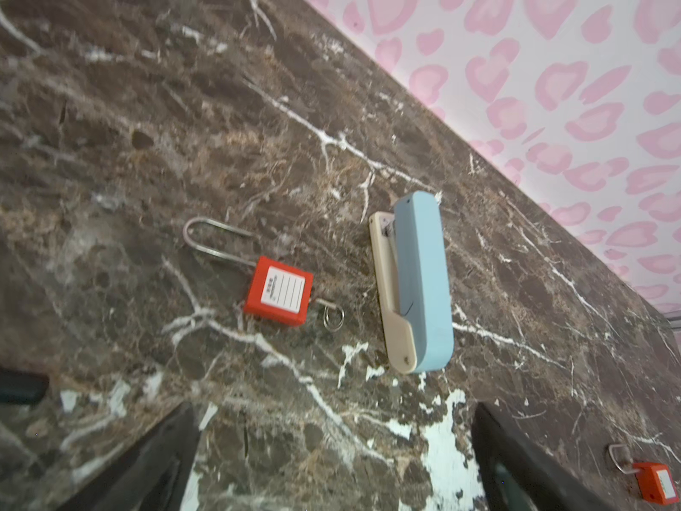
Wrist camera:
Measured against the claw, the red padlock at column 279, row 292 lies left.
The red padlock at column 279, row 292 lies ahead of the gripper tips, along the gripper axis, by 0.120 meters.
